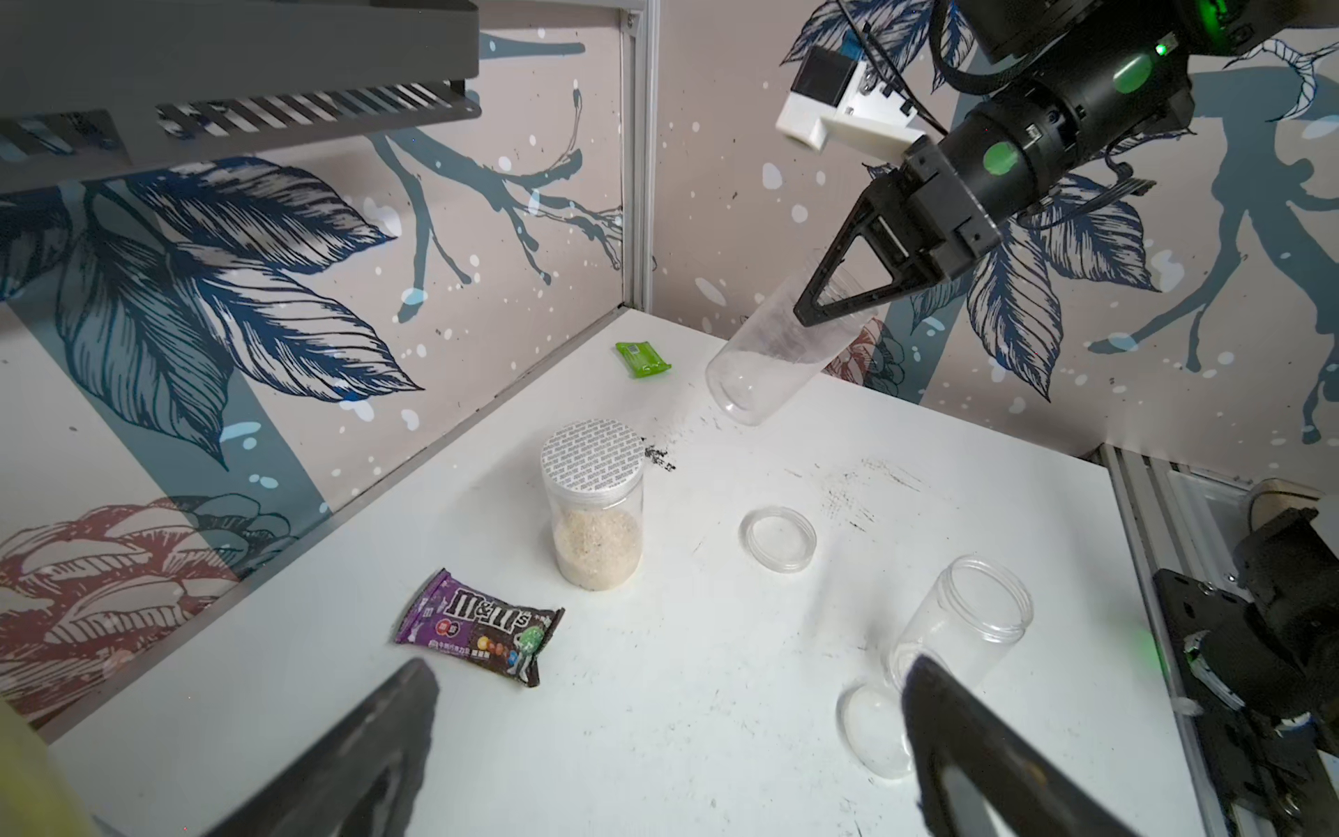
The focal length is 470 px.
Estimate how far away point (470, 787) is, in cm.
31.3
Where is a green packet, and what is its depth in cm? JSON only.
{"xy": [644, 358], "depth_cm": 69.5}
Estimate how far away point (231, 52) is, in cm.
20.9
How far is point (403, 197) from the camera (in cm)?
47.4
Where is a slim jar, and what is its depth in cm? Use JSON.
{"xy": [593, 451], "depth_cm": 38.2}
